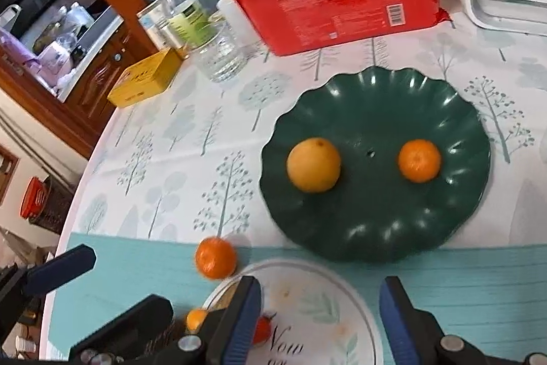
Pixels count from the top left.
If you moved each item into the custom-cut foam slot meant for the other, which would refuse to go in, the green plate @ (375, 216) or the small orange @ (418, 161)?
The green plate
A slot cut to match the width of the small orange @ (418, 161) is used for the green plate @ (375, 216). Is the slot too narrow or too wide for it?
Too narrow
